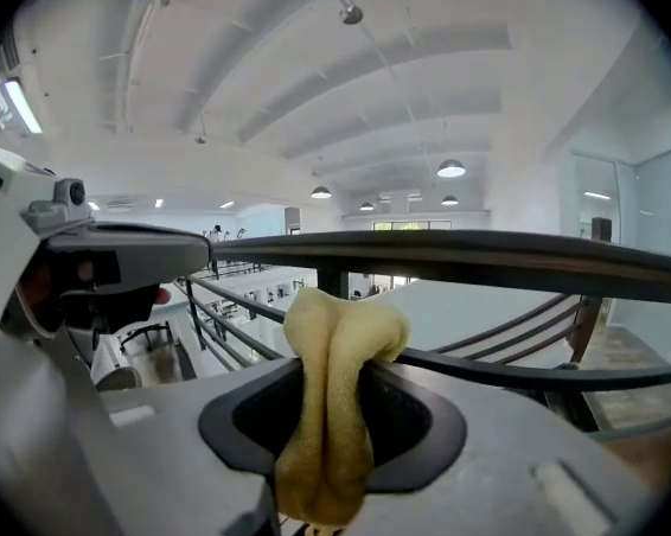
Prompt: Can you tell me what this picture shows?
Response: A wide-angle view from a robot or gripper camera shows a soft yellow cloth draped in front of a dark railing, inside a bright white building with hanging lamps.

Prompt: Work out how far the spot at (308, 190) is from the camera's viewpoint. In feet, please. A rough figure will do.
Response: roughly 19 ft

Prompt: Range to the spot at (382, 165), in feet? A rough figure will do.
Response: roughly 16 ft

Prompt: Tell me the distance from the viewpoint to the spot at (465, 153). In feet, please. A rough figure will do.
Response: roughly 12 ft

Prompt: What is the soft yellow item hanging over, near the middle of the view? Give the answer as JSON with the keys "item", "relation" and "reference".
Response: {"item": "yellow cloth", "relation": "draped over", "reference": "black-rimmed opening in the grey surface"}

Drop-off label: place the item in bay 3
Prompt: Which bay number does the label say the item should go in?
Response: Bay 3

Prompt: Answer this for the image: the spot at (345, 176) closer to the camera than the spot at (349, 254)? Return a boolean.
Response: false

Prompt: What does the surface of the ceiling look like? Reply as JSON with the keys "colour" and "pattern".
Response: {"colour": "white", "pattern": "long raised beams or ribs running across it"}

